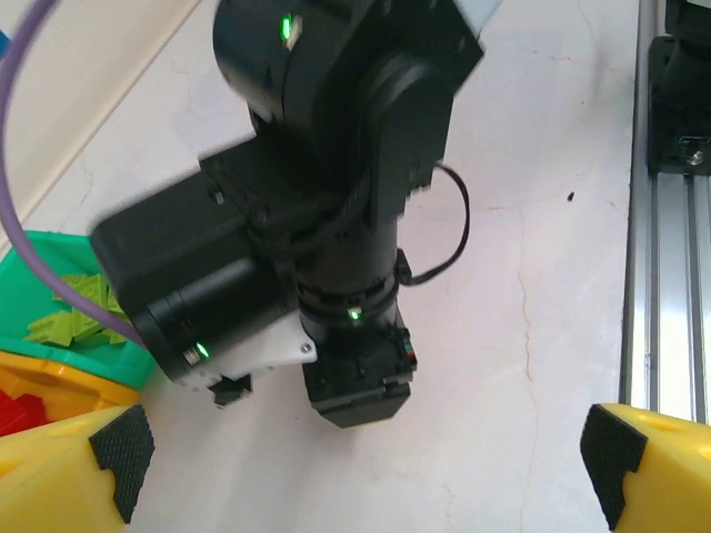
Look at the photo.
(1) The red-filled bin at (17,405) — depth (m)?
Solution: 0.393 m.
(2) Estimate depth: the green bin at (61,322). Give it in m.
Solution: 0.419 m.
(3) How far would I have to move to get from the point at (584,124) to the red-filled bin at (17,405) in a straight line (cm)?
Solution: 62.5 cm.
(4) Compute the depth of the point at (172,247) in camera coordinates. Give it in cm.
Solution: 14.4 cm.
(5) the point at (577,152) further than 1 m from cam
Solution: Nope.
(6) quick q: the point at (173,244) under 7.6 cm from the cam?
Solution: Nope.
